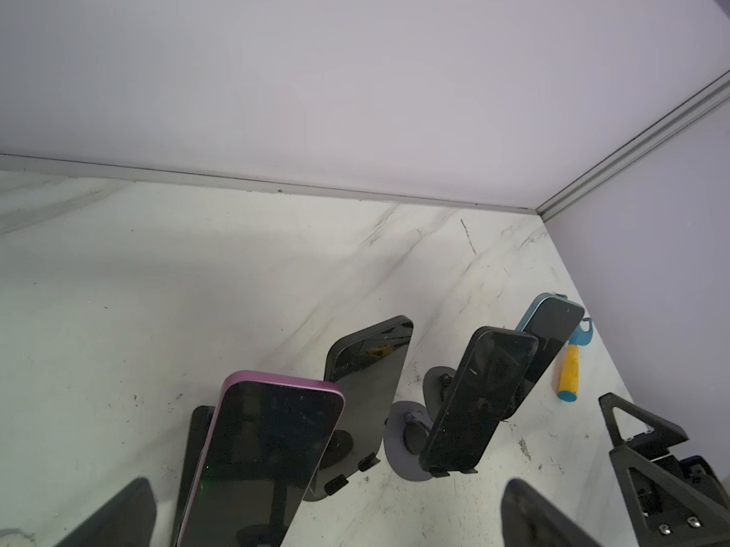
<question>Which of the two, the black phone at pixel (367, 405) or the purple phone at pixel (264, 467), is closer to the fingers of the gripper?</question>
<answer>the purple phone</answer>
